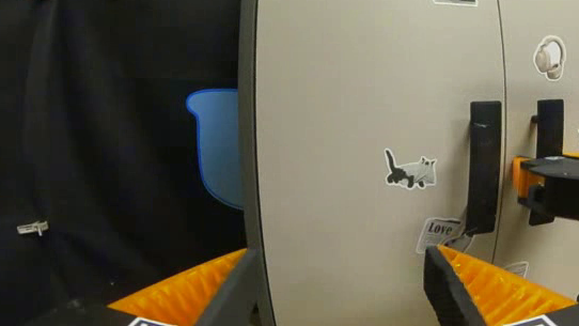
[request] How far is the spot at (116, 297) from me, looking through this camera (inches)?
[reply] Around 35 in.
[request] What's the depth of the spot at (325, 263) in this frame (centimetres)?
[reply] Looks like 37 cm.
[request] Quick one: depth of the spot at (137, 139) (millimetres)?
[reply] Around 774 mm.
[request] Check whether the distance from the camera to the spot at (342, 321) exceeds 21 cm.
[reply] Yes
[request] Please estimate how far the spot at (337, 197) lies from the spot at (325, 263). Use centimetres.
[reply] ~9 cm
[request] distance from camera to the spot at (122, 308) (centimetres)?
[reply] It's 10 cm away.
